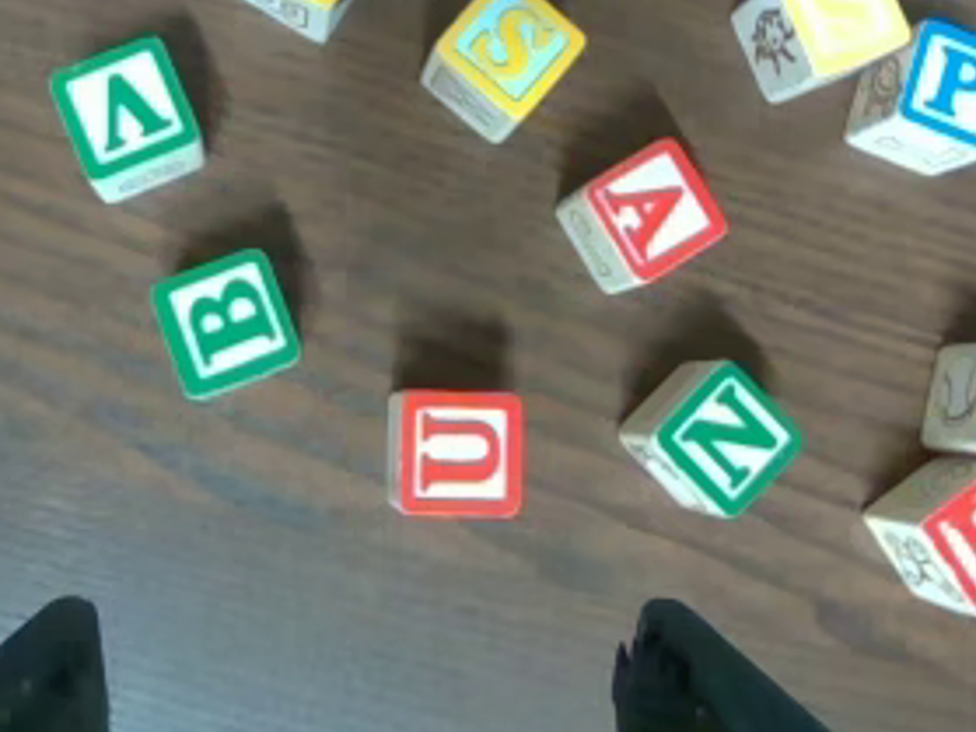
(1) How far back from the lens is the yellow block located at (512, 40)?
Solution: About 29.5 centimetres.
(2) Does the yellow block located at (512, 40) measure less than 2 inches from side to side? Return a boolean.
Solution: True
